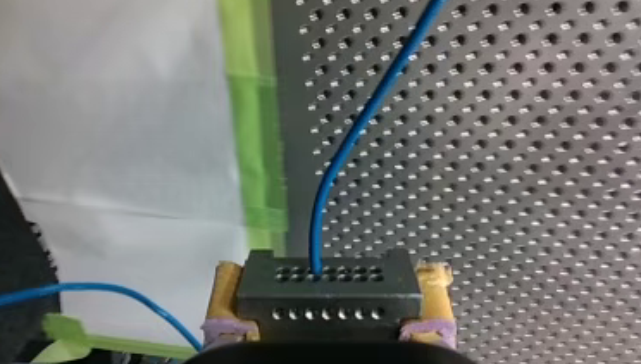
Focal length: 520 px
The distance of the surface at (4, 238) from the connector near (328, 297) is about 589 millimeters.
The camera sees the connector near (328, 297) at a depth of 110 millimeters.
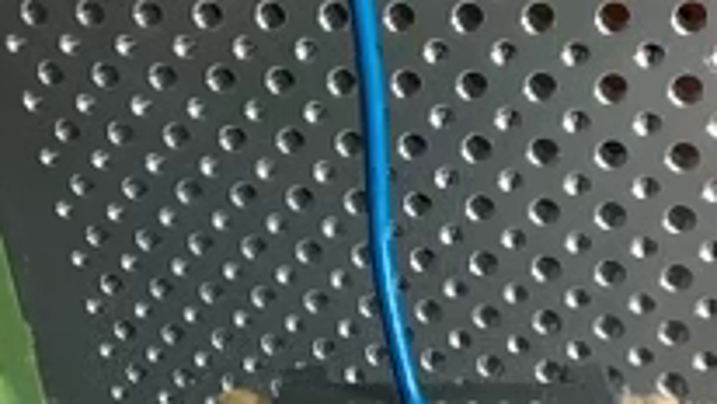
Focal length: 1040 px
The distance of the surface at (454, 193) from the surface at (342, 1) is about 66 millimeters.
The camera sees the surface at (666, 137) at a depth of 292 millimeters.
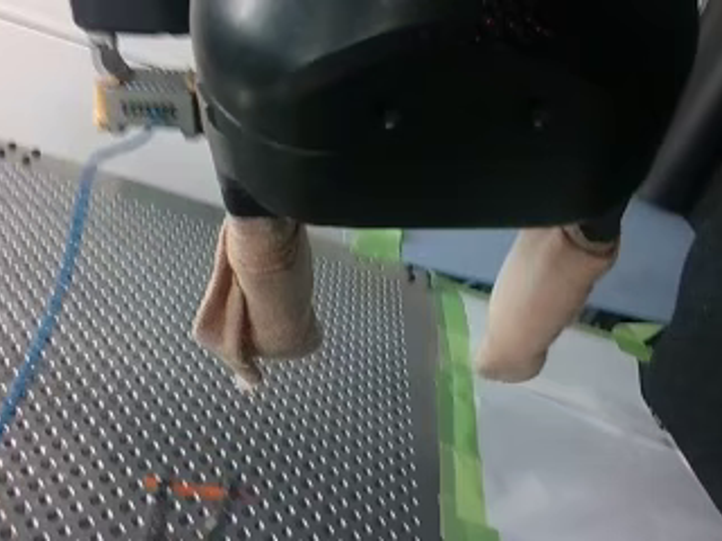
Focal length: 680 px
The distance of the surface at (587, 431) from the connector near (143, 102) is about 599 millimeters.
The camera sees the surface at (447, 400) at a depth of 691 millimeters.
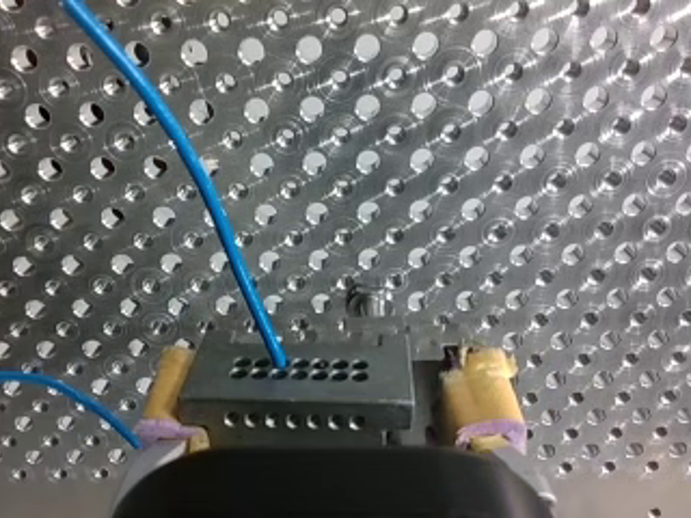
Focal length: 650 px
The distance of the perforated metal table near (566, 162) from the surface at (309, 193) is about 96 millimeters.
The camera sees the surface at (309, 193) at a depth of 250 millimeters.
